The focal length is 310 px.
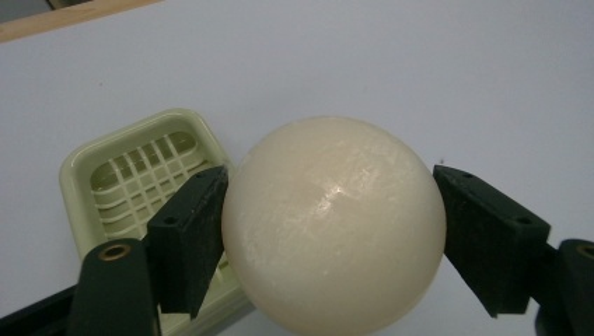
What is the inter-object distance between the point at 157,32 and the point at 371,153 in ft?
0.899

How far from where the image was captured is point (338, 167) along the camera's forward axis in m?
0.079

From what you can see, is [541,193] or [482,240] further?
[541,193]

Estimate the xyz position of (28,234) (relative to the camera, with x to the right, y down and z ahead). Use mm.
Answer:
(-161, 40, 181)

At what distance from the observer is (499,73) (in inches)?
10.43

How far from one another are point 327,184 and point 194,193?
0.114ft

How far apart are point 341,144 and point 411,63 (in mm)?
222

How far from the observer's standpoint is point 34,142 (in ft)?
0.703

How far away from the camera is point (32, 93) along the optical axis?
0.237m

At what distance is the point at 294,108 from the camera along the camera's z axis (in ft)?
0.779

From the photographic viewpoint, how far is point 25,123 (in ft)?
0.729

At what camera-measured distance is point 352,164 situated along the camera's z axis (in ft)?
0.262

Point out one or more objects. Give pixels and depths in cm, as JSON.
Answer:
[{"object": "pale green slotted dish", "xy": [132, 174], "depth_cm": 18.6}, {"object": "cream ball", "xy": [334, 228], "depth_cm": 7.3}]

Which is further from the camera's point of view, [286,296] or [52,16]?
[52,16]

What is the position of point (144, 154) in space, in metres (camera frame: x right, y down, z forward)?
(-0.096, -0.009, 0.192)

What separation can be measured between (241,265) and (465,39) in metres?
0.310

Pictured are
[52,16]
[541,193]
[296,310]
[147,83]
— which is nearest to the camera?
[296,310]

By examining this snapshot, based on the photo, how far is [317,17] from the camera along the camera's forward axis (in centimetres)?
29.7
